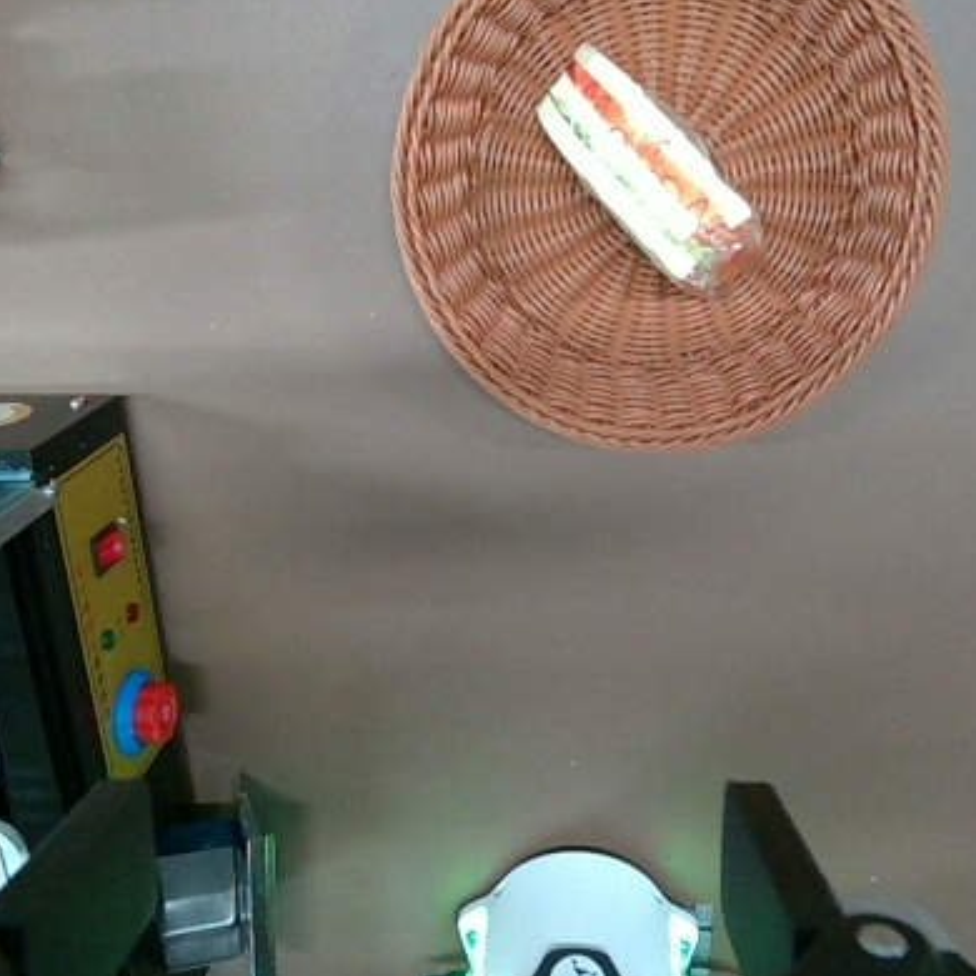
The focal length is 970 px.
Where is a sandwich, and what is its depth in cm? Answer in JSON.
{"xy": [641, 166], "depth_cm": 47.8}
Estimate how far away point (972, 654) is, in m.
0.666
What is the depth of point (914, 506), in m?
0.631
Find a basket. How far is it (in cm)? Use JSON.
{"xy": [536, 351], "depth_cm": 58.5}
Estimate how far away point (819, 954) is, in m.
0.103
